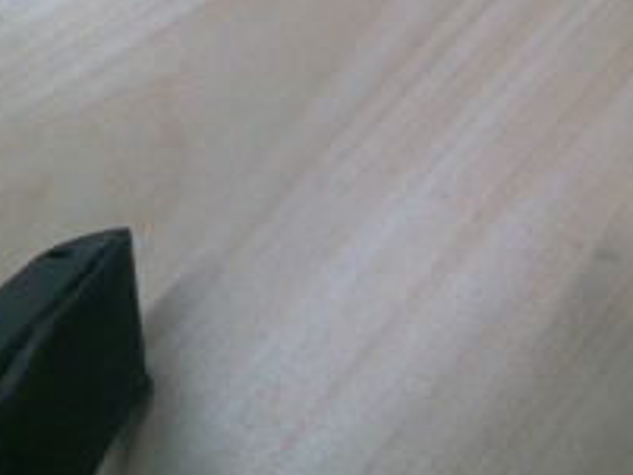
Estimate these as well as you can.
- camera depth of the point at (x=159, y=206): 11.7 cm.
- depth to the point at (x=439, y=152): 12.1 cm.
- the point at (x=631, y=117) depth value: 12.4 cm.
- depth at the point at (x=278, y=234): 11.4 cm.
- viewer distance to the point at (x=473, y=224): 11.4 cm.
